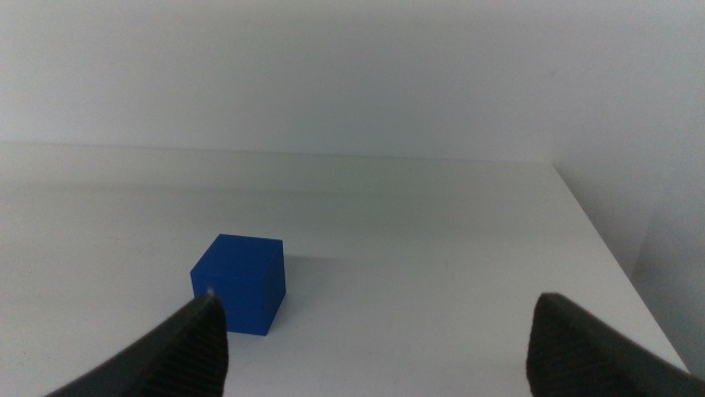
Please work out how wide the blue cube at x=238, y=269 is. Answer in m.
The blue cube at x=238, y=269 measures 0.071 meters across.
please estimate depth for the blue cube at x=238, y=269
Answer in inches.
Relative to the camera, the blue cube at x=238, y=269 sits at a depth of 13.6 inches.
